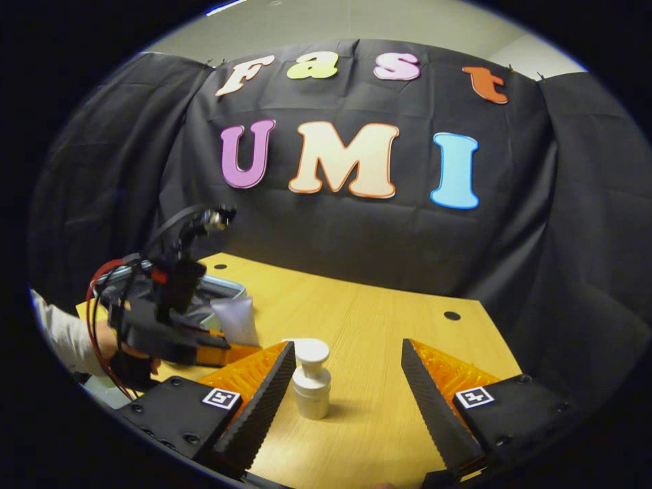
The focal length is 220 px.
The camera depth at the spot at column 447, row 131 is 57.6 cm.
Out of the spot at column 206, row 296 and the spot at column 308, row 220, closest to the camera is the spot at column 206, row 296.
Between the spot at column 246, row 120 and the spot at column 310, row 350, the one that comes first in depth is the spot at column 310, row 350.
From the viewpoint of this photo, the spot at column 388, row 350 is 42.4 cm away.
The segment joining the spot at column 322, row 318 and the spot at column 447, row 131 has a length of 80.4 cm.
The distance from the camera to the spot at column 322, row 318 comes out to 55.1 cm.
